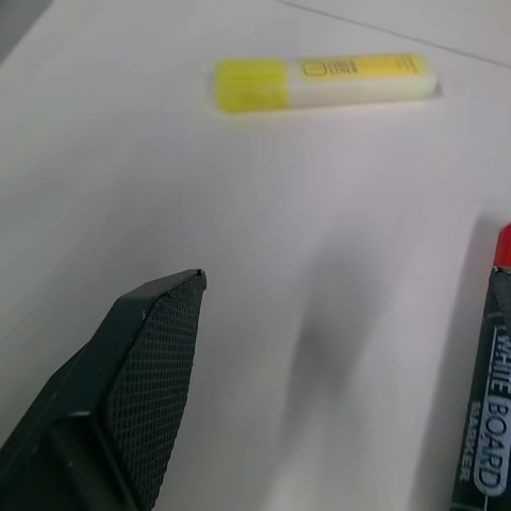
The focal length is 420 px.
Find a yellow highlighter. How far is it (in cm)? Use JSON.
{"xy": [254, 84], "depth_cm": 19.5}
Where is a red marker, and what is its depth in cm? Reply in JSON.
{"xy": [491, 479], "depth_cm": 11.2}
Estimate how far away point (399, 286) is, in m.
0.153
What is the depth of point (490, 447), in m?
0.117
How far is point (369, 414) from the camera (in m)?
0.128
